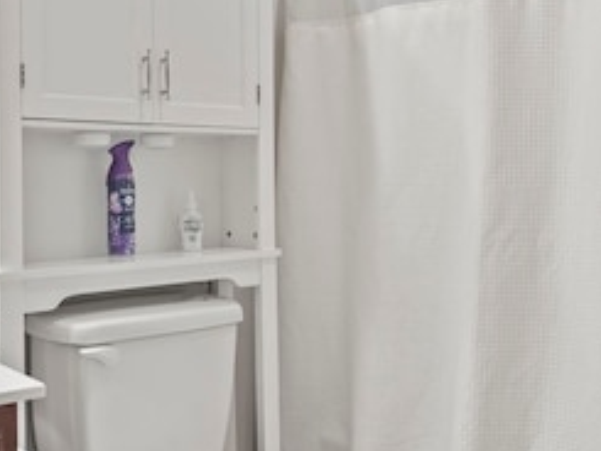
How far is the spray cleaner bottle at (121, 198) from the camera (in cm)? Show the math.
Edges: (121, 140), (121, 256)
Actual size ≈ 24.3 cm
Size in pixels = 256 − 140 = 116 px
Focal length ≈ 840 px
Depth = focal length × actual size ÷ size in pixels = 840 × 24.3 ÷ 116 = 176.0 cm
